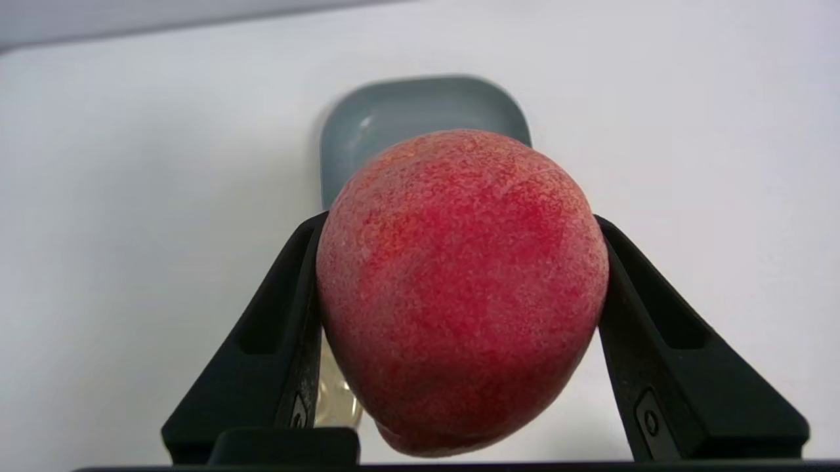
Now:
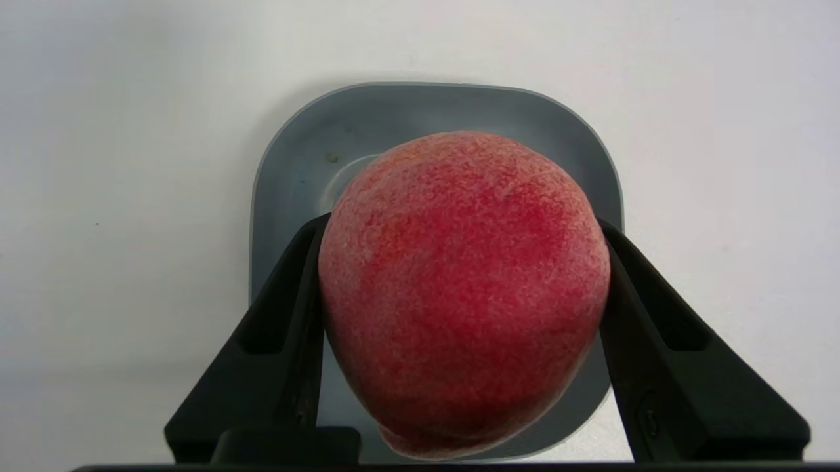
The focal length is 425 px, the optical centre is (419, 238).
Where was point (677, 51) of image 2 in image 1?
[566, 48]
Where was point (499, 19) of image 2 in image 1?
[452, 45]
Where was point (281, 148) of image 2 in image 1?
[333, 122]
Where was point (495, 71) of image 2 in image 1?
[453, 73]
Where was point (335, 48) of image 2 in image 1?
[358, 72]
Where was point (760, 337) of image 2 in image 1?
[650, 214]
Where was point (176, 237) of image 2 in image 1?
[275, 185]
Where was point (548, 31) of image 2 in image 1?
[483, 47]
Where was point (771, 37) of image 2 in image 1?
[626, 33]
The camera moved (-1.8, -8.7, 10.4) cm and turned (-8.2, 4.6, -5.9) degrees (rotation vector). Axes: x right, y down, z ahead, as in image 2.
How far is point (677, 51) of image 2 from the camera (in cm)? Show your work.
Match in image 1: (566, 48)
Lens distortion: small
Corrected for the turn = (566, 48) rotated by (8.2, -4.6, 5.9) degrees = (561, -8)
Shift in x = 561 - 677 = -116 px
Pixels from centre = 561 - 419 = 142 px
Depth = (focal length × move right - pixels from centre × move ahead) / shift = (425 × (-1.8) - 142 × 10.4) / (-116) = (-765 - 1476.8) / (-116) = -2241.8 / (-116) = 19.3 cm
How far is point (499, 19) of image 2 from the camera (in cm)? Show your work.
Match in image 1: (452, 45)
Lens distortion: small
Corrected for the turn = (452, 45) rotated by (8.2, -4.6, 5.9) degrees = (443, -30)
Shift in x = 443 - 499 = -56 px
Pixels from centre = 443 - 419 = 24 px
Depth = (focal length × move right - pixels from centre × move ahead) / shift = (425 × (-1.8) - 24 × 10.4) / (-56) = (-765 - 249.6) / (-56) = -1014.6 / (-56) = 18.1 cm
